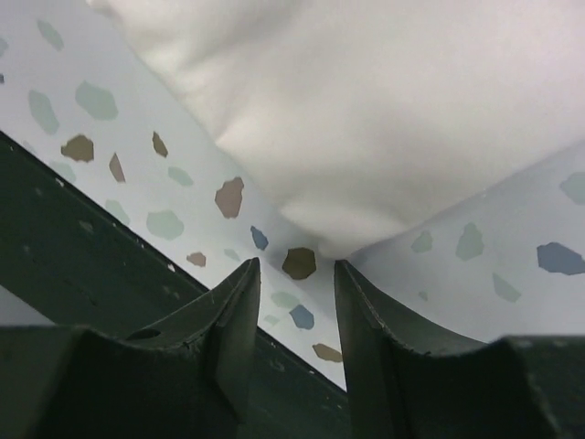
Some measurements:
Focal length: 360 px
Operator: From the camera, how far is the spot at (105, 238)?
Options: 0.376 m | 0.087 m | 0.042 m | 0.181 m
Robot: 0.181 m
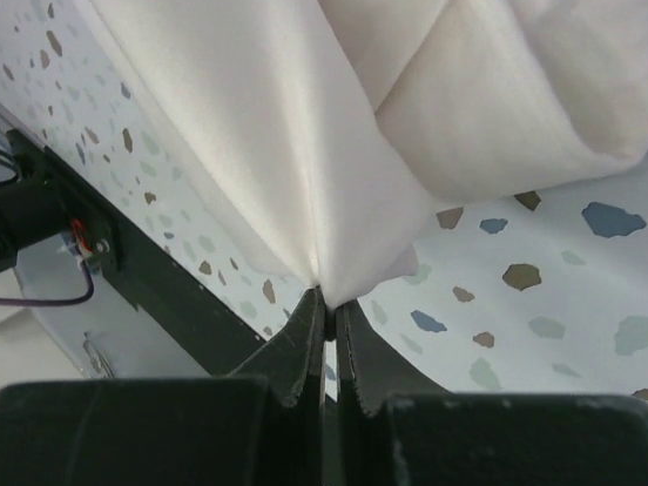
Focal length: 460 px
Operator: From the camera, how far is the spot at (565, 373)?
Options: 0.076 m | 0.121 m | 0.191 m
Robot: 0.191 m
